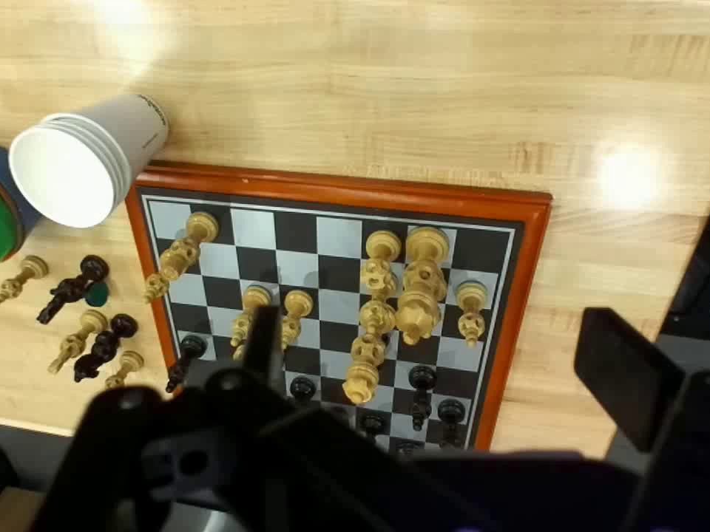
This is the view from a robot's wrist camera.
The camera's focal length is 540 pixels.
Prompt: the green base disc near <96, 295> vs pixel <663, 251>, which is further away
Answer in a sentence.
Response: Of the green base disc near <96, 295> and pixel <663, 251>, the camera is farther from the green base disc near <96, 295>.

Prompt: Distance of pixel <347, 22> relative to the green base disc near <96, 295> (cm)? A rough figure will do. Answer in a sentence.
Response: A string stretched from the green base disc near <96, 295> to pixel <347, 22> would measure 39 centimetres.

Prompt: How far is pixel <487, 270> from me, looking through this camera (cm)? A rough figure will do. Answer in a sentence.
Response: In this image, the depth of pixel <487, 270> is roughly 47 centimetres.

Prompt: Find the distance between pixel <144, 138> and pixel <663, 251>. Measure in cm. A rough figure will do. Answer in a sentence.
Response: In the real scene, pixel <144, 138> and pixel <663, 251> are separated by 42 centimetres, point to point.

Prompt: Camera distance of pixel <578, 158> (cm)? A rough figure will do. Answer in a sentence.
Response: Relative to the camera, pixel <578, 158> sits at a depth of 42 centimetres.

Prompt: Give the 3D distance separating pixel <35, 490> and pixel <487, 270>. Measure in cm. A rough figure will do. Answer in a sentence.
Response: As the crow flies, pixel <35, 490> to pixel <487, 270> is 299 centimetres.

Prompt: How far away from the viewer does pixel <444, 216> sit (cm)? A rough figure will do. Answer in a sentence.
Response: In camera coordinates, pixel <444, 216> has a depth of 45 centimetres.

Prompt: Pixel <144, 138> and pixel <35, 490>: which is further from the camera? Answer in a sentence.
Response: For pixel <144, 138> versus pixel <35, 490>, the deeper object is pixel <35, 490>.

